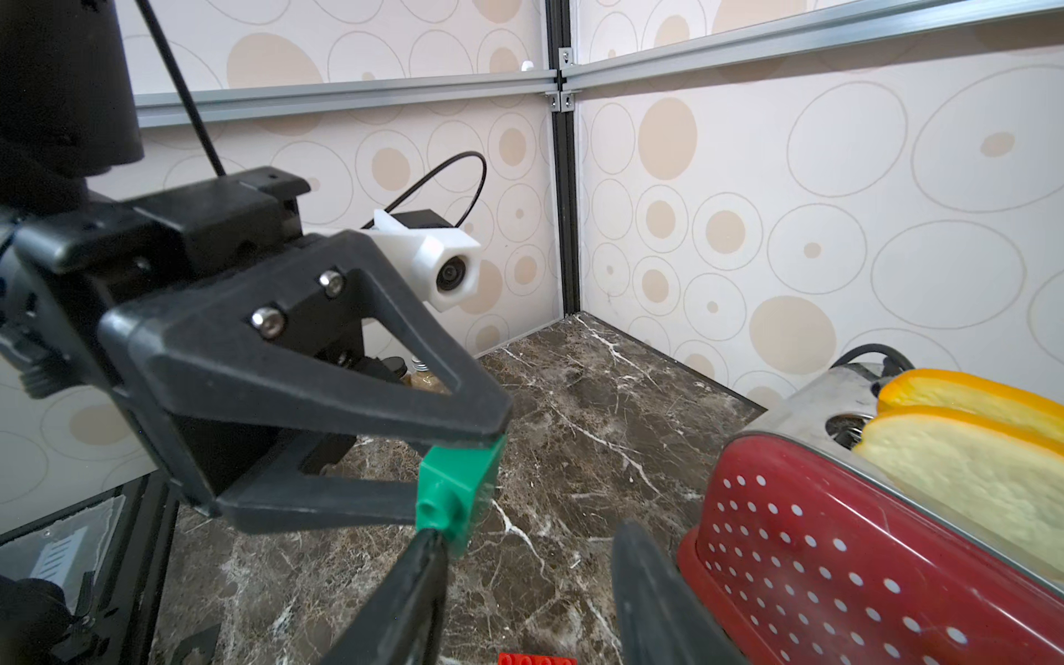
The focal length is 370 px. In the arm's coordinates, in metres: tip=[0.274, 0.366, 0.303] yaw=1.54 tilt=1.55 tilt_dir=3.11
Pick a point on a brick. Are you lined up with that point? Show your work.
Brick: at (459, 496)
Where the gripper would land if it went straight down: below the image
Gap right in the image ≈ -0.018 m
Gap up in the image ≈ 0.002 m
Image right, in the arm's axes = (cos(yaw), sin(yaw)) = (cos(1.54), sin(1.54)) = (0.031, 1.000)
Image up, in the arm's axes = (-sin(yaw), cos(yaw)) = (-1.000, 0.031)
Move = gap right × image right + gap up × image up = -0.018 × (0.031, 1.000) + 0.002 × (-1.000, 0.031) = (-0.003, -0.018) m
Goal = tip + move = (0.274, 0.366) + (-0.003, -0.018) = (0.271, 0.348) m
Distance to move = √((-0.003)² + (-0.018)²) = 0.018 m
Lined up (within 0.02 m)? 0.018 < 0.02, so yes
